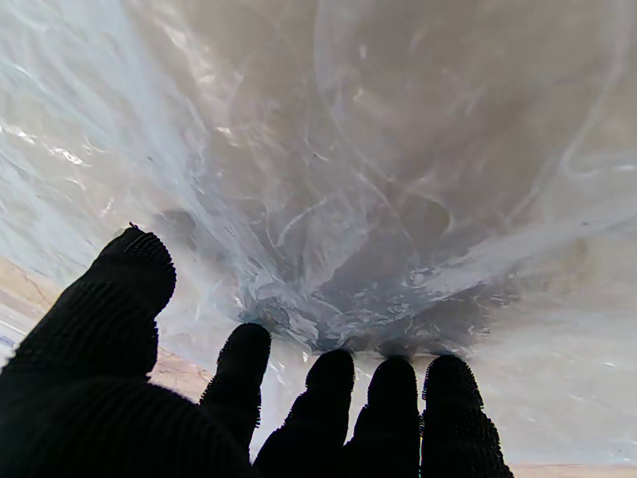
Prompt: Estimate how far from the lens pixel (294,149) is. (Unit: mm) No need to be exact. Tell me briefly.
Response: Pixel (294,149) sits about 95mm away.

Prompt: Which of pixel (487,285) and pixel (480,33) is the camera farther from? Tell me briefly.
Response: Pixel (487,285) is the farther one.

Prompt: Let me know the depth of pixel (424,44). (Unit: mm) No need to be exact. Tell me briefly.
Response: I'd say 71mm.

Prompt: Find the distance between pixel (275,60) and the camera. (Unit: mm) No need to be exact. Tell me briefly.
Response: It's about 79mm away.

